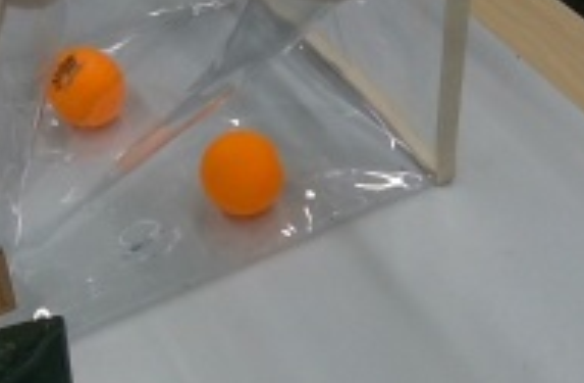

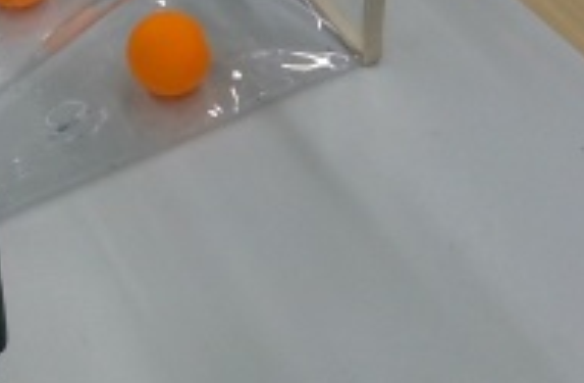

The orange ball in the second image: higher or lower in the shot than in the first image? Higher.
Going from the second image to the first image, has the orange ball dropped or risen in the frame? Dropped.
